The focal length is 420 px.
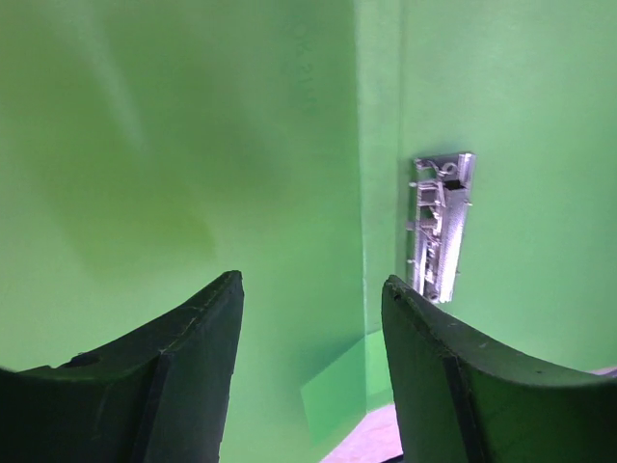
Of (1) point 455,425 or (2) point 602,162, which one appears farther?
(2) point 602,162

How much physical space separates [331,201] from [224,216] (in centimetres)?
4.9

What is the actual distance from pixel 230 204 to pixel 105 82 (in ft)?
0.215

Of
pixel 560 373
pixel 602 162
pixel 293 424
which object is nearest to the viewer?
pixel 560 373

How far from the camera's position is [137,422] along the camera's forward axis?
0.205ft

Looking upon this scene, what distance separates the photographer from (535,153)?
0.214 metres

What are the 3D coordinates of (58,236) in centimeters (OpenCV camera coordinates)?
(-9.9, 0.2, 16.3)

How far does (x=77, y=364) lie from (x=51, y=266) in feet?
0.386

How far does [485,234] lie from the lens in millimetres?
239

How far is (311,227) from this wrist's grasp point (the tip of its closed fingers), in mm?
53

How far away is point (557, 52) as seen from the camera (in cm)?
18.3

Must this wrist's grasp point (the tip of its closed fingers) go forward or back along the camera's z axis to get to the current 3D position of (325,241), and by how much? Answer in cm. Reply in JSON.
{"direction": "forward", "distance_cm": 5.6}

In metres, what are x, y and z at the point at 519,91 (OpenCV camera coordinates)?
(0.096, -0.064, 0.188)

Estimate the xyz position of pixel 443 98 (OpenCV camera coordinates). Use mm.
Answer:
(58, -57, 179)

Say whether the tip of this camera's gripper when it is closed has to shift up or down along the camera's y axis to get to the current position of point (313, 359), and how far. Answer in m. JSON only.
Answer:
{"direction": "down", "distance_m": 0.060}

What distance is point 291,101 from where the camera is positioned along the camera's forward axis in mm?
160

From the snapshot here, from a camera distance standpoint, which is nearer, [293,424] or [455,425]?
[455,425]

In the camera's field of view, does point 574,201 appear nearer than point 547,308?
Yes

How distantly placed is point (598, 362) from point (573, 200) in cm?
24.5

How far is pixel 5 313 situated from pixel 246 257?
0.343 feet

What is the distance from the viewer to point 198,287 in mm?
199

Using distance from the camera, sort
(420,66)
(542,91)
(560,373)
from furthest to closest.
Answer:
(542,91) → (420,66) → (560,373)

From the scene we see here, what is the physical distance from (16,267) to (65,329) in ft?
0.128

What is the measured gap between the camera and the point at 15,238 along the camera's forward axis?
158 mm

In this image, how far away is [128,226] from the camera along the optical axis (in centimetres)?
17.0

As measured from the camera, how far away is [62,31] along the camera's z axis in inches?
4.95

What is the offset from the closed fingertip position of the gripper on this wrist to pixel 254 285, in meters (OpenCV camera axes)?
(-0.027, 0.007, 0.059)
